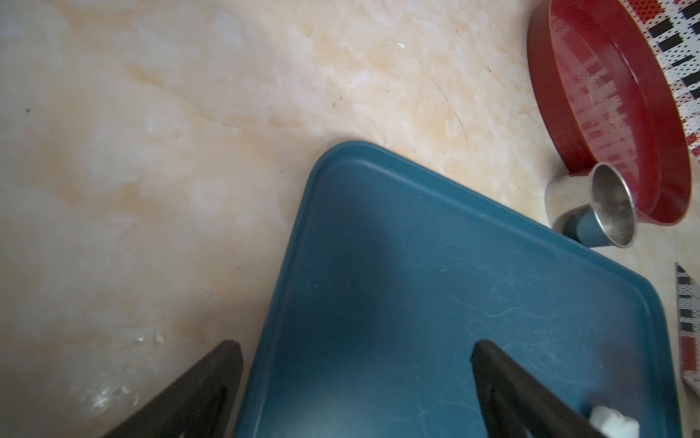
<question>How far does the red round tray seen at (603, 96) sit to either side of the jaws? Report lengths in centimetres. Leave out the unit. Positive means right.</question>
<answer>33</answer>
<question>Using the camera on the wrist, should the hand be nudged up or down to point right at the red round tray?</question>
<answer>up</answer>
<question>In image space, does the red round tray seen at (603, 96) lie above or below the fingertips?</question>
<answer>above</answer>
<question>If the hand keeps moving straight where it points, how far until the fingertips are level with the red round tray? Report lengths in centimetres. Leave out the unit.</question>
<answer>29</answer>
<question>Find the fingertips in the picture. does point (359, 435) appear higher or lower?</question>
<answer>lower</answer>
